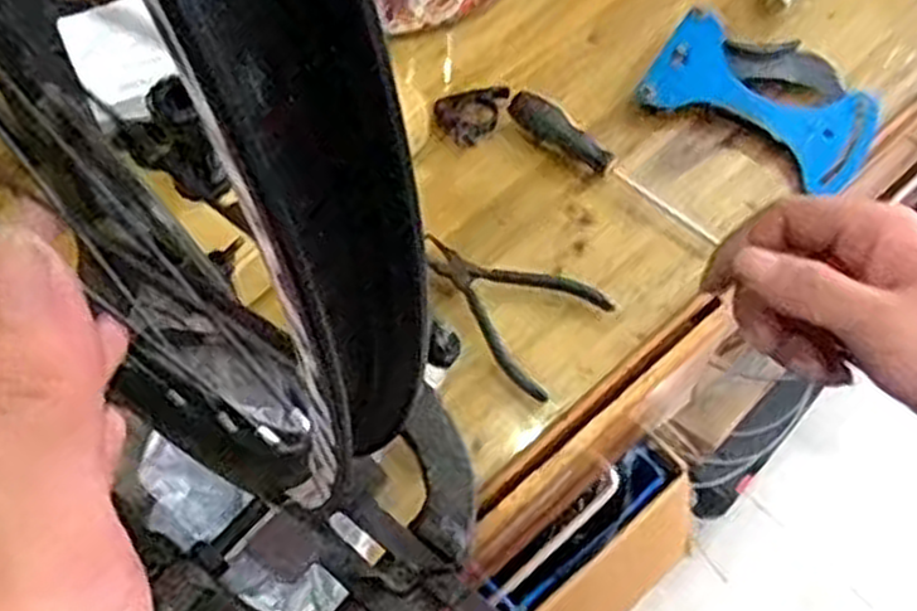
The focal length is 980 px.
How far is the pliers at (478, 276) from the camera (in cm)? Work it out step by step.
Opposite edges: (427, 235), (546, 403)
Actual span across the line of sight ≈ 16.0 cm
Apparent span = √((546 − 427)² + (403 − 235)²) = 206 px
Depth = focal length × actual span ÷ apparent span = 980 × 16.0 ÷ 206 = 76.1 cm
